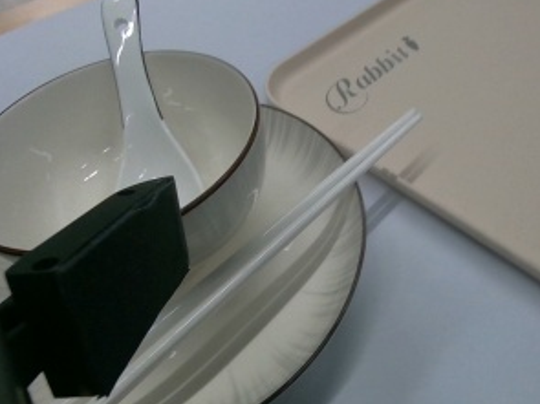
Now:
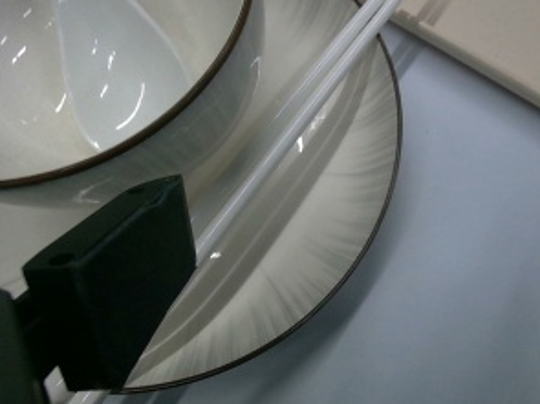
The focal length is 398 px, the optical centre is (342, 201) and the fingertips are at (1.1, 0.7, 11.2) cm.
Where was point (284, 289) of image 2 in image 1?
[240, 387]
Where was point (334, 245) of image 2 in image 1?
[292, 352]
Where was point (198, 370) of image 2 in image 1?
out of view
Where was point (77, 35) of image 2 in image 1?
[133, 164]
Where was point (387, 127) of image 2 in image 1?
[353, 254]
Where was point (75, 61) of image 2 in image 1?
[127, 182]
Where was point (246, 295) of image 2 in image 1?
[206, 393]
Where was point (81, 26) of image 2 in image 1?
[137, 159]
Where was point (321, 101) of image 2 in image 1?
[304, 224]
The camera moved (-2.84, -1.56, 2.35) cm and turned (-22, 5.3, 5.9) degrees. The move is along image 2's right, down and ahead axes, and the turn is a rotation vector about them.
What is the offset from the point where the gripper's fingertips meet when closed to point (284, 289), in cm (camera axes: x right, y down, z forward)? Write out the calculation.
Match in image 1: (240, 387)
Lens distortion: small
Corrected for the turn = (240, 387) rotated by (22, -5.3, -5.9) degrees = (223, 235)
Parallax in x = 223 − 284 = -61 px
Pixels from centre = 223 − 342 = -119 px
Depth = (focal length × move right − pixels from centre × move ahead) ÷ parallax = (398 × (-2.84) − (-119) × 2.35) ÷ (-61) = (-1130.32 − (-279.65)) ÷ (-61) = -850.67 ÷ (-61) = 13.9 cm
Right of the camera = (x − centre x) × depth ÷ focal length = (284 − 342) × 13.9 ÷ 398 = -2.0 cm
Down from the camera = (y − centre y) × depth ÷ focal length = (289 − 201) × 13.9 ÷ 398 = 3.1 cm
From the fingertips = (right, down, depth) − fingertips = (-2.0, 3.1, 13.9) − (1.1, 0.7, 11.2) = (-3.1, 2.4, 2.7) cm
Between the fingers? no
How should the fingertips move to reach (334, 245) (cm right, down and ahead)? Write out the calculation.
Match in image 1: (292, 352)
Lens distortion: small
Corrected for the turn = (292, 352) rotated by (22, -5.3, -5.9) degrees = (266, 199)
Parallax in x = 266 − 334 = -68 px
Pixels from centre = 266 − 342 = -76 px
Depth = (focal length × move right − pixels from centre × move ahead) ÷ parallax = (398 × (-2.84) − (-76) × 2.35) ÷ (-68) = (-1130.32 − (-178.6)) ÷ (-68) = -951.72 ÷ (-68) = 14.0 cm
Right of the camera = (x − centre x) × depth ÷ focal length = (334 − 342) × 14.0 ÷ 398 = -0.3 cm
Down from the camera = (y − centre y) × depth ÷ focal length = (245 − 201) × 14.0 ÷ 398 = 1.5 cm
From the fingertips = (right, down, depth) − fingertips = (-0.3, 1.5, 14.0) − (1.1, 0.7, 11.2) = (-1.4, 0.8, 2.8) cm
Between the fingers? no
